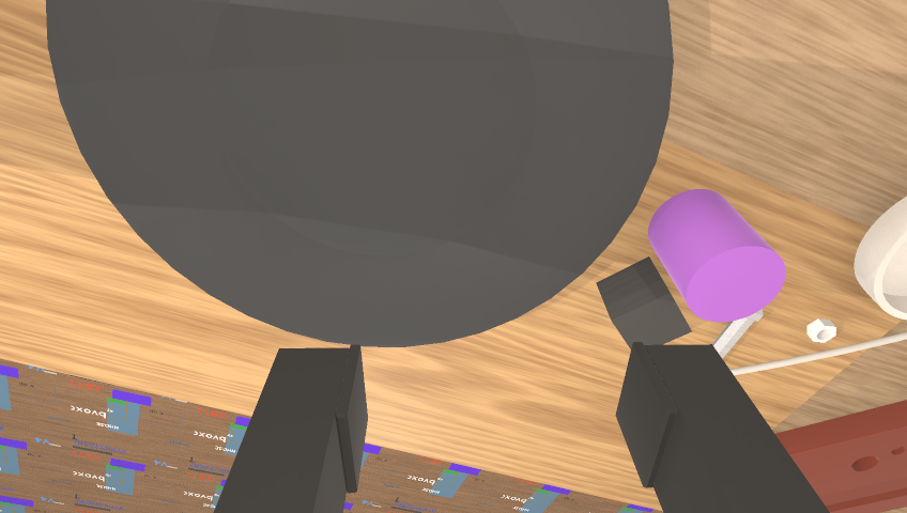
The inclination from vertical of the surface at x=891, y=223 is 4°.
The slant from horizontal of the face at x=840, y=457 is 0°.
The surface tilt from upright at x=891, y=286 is 90°.
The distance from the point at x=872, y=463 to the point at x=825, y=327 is 147 millimeters.
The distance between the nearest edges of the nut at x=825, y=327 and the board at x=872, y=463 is 92 millimeters.
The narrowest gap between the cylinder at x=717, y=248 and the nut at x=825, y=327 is 95 millimeters.
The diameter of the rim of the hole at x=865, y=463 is 18 millimeters.
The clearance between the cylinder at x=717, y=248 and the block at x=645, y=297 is 5 millimeters.
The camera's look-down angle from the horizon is 55°.
